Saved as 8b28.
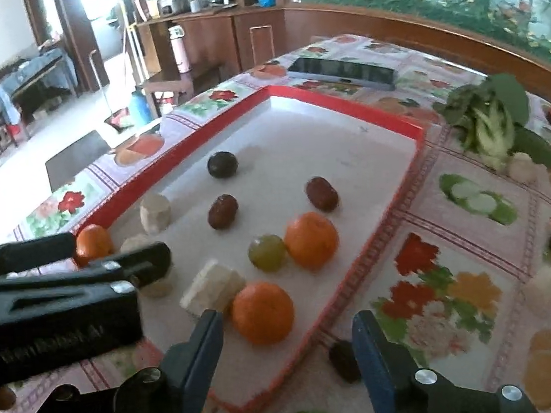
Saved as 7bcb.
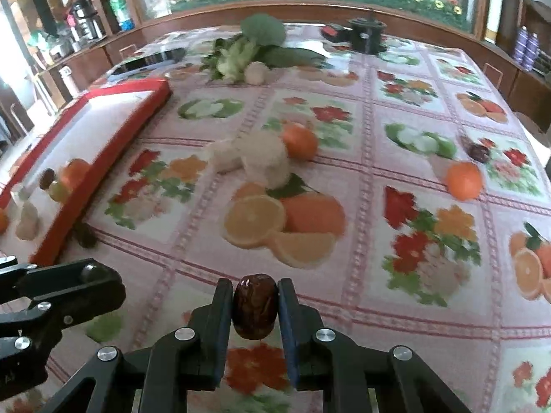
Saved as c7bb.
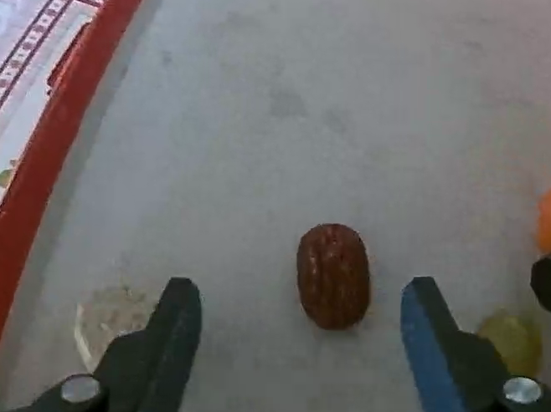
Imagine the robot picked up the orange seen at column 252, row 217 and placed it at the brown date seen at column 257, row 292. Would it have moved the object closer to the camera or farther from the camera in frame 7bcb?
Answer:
Closer.
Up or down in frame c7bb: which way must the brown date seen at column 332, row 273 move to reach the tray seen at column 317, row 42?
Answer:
Up.
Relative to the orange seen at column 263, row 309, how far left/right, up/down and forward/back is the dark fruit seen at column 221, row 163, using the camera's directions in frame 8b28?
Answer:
0.045m to the left, 0.106m up and 0.105m forward.
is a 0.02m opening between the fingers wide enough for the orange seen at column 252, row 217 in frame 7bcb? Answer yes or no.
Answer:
No.
